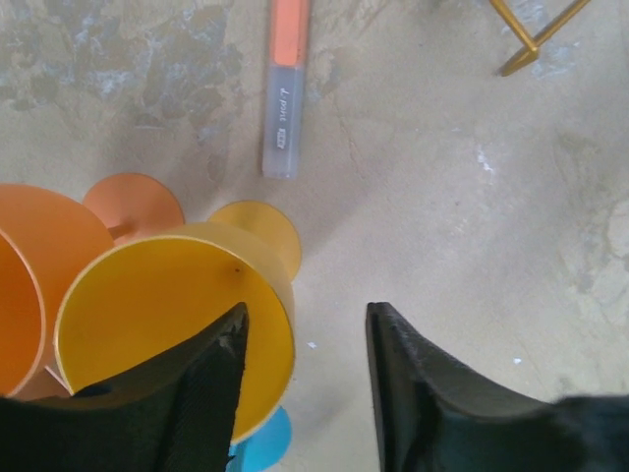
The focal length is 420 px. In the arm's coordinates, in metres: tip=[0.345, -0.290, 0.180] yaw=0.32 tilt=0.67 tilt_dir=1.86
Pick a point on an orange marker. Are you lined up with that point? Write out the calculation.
Orange marker: at (281, 83)
Going straight down, the gripper lands at: (321, 239)
Gap right in the image: about -0.025 m
Gap up in the image: about 0.105 m
Image right, in the arm's axes = (cos(yaw), sin(yaw)) = (cos(0.32), sin(0.32)) = (0.949, 0.315)
Image up, in the arm's axes = (-sin(yaw), cos(yaw)) = (-0.315, 0.949)
Move = gap right * image right + gap up * image up = -0.025 * (0.949, 0.315) + 0.105 * (-0.315, 0.949) = (-0.057, 0.092) m
Goal = tip + move = (0.345, -0.290) + (-0.057, 0.092) = (0.288, -0.198) m
Distance to move = sqrt((-0.057)^2 + 0.092^2) = 0.108 m
Lined up (within 0.02 m)? 0.108 >= 0.02, so no
